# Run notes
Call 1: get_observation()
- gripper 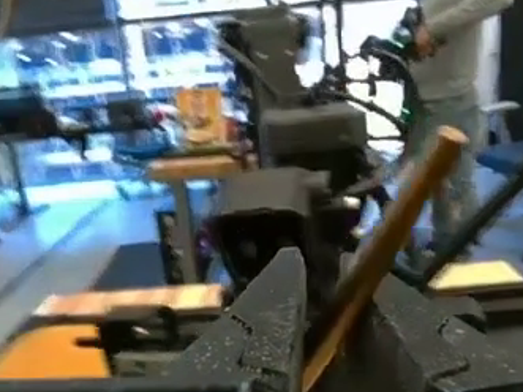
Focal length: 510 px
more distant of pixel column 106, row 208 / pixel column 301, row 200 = pixel column 106, row 208
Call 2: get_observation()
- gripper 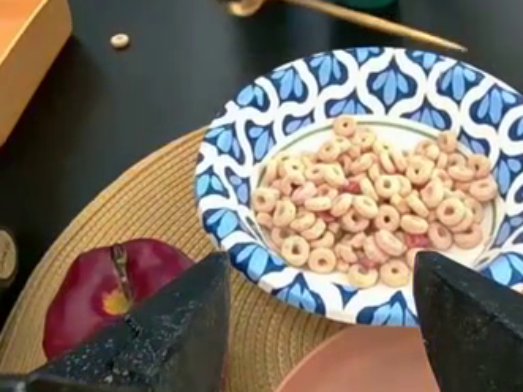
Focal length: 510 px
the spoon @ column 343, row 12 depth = 0.42 m
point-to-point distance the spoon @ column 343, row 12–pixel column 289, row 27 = 0.05 m
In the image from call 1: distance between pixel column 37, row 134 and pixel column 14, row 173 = 0.50 m
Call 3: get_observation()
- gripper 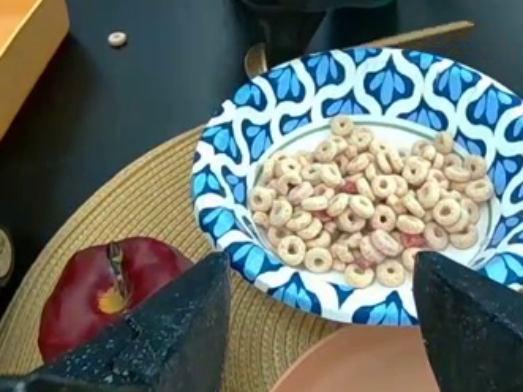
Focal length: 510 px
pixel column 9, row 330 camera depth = 0.26 m
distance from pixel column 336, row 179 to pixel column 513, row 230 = 0.09 m
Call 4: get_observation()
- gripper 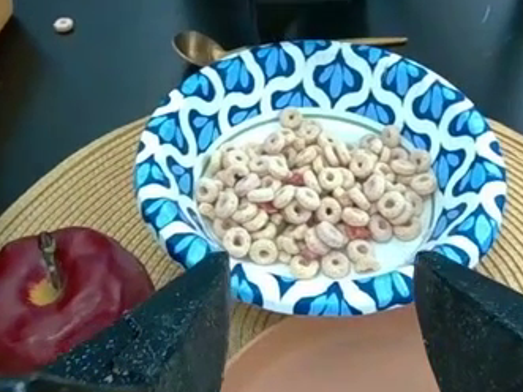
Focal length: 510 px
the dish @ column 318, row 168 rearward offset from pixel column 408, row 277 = 0.08 m
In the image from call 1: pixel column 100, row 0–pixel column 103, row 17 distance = 0.13 m
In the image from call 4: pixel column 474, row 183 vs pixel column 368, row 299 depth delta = 0.04 m
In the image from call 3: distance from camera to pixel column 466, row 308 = 0.08 m
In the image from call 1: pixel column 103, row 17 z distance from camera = 4.08 m
